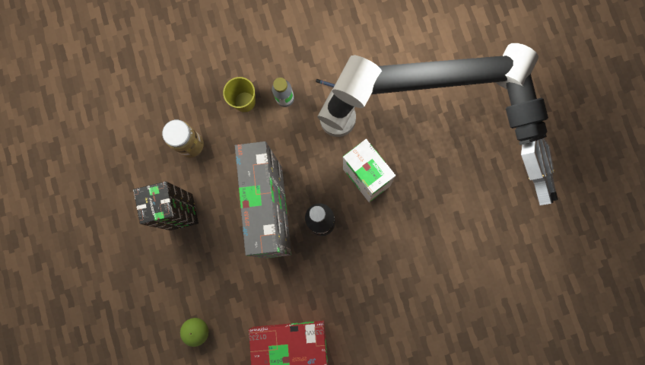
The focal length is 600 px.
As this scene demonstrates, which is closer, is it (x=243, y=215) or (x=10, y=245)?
(x=243, y=215)

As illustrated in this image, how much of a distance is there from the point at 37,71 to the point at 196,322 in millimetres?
723

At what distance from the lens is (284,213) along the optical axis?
131.9 cm

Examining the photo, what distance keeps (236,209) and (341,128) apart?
312mm

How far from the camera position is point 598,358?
1.304m

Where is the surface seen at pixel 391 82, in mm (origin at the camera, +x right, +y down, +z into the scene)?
(121, -176, 1050)

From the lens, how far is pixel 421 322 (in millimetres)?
1330

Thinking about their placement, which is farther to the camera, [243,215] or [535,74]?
[535,74]

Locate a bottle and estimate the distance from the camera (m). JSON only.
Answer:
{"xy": [283, 92], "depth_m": 1.321}

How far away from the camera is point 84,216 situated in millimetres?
1394

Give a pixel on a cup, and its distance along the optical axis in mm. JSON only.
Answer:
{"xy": [239, 93], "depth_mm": 1417}

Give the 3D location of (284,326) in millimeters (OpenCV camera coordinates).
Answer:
(-82, 309, 1279)

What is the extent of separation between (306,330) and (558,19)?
93.1 centimetres

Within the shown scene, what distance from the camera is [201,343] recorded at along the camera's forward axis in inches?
51.44

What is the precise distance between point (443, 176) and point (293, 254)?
0.387 meters

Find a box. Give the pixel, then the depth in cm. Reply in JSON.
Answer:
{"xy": [165, 206], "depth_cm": 117.9}

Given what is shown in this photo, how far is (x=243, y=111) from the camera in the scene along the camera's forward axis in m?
1.399

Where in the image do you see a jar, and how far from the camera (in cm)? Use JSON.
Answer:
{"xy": [182, 138], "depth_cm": 127.9}

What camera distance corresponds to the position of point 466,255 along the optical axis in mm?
1347

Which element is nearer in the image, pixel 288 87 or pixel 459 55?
pixel 288 87

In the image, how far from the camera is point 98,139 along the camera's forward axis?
1419mm
